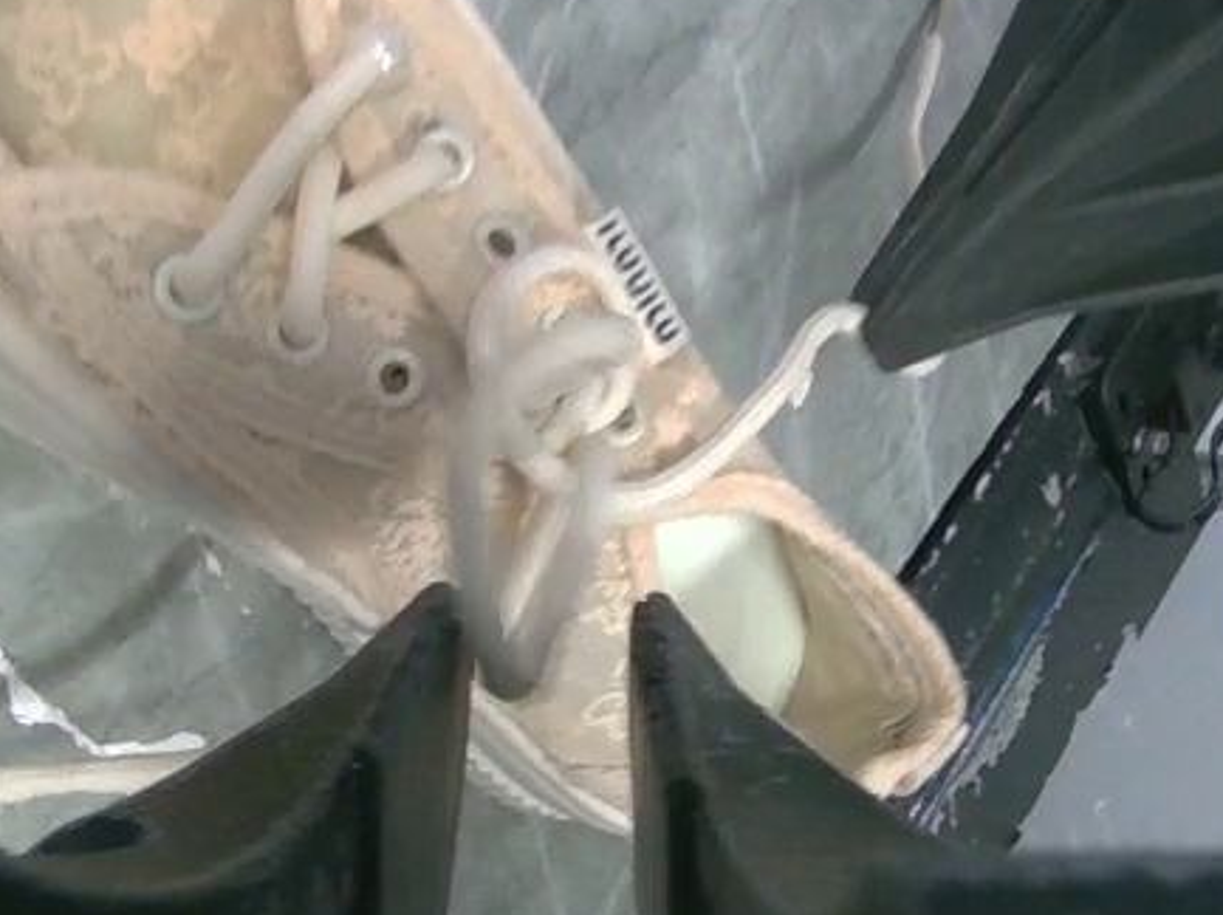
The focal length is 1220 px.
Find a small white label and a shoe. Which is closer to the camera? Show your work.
Small white label: pixel (614, 235), depth ≈ 19.1 cm
Shoe: pixel (264, 297), depth ≈ 16.1 cm
Comparison: 16.1 < 19.1
Closer to the camera: shoe
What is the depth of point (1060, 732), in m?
0.41
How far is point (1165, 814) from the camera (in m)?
0.49
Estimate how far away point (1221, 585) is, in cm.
49.4
